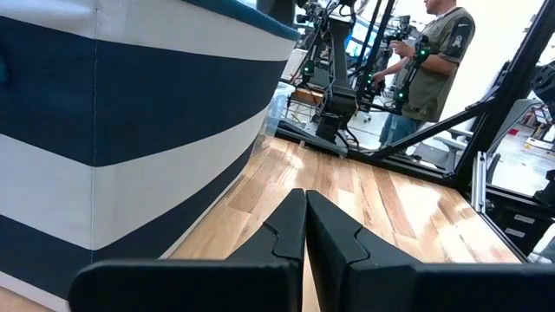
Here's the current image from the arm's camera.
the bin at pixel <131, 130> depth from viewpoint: 0.162 m.
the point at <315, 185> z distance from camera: 0.566 m.
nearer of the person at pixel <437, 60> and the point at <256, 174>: The point at <256, 174>.
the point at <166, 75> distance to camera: 0.166 m.
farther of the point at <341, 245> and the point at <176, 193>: The point at <176, 193>.
